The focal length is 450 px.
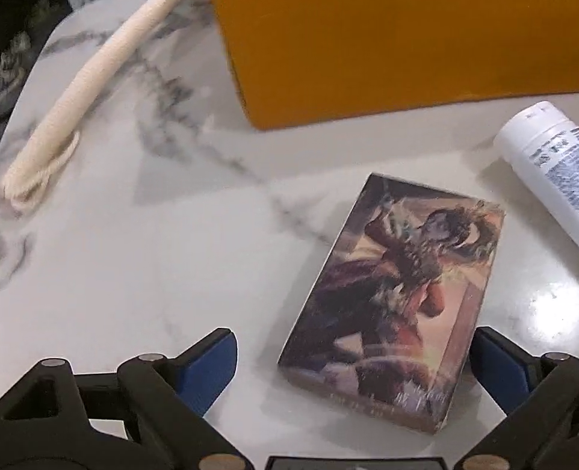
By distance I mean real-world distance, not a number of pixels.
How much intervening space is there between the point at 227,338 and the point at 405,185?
0.089 metres

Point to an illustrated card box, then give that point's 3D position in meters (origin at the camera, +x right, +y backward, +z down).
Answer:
[395, 301], at (0.034, -0.144, 0.022)

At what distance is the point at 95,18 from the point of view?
16.19 inches

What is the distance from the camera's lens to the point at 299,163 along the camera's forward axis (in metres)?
0.221

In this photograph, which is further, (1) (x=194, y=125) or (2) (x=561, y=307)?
(1) (x=194, y=125)

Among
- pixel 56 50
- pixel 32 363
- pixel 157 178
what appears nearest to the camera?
pixel 32 363

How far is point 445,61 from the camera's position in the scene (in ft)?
0.658

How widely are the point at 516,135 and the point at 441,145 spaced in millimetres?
43

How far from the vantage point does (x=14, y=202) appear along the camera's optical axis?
0.766ft

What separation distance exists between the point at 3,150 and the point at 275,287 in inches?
10.56

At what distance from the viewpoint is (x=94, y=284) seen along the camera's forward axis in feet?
0.674

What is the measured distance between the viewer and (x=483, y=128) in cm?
21.0

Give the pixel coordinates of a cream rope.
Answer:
(85, 83)

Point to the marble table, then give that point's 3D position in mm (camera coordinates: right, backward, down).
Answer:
(127, 246), at (-81, -214, 6)

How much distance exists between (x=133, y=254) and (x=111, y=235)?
0.022m

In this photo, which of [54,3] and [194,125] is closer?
[194,125]

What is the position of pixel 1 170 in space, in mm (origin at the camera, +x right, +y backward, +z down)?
(-220, -287, -47)

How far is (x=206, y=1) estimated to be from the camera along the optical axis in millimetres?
352

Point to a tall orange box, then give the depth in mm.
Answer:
(464, 5), 174 mm

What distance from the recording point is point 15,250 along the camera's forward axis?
23.3cm

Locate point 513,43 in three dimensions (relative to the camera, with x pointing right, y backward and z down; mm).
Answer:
(108, -189, -96)
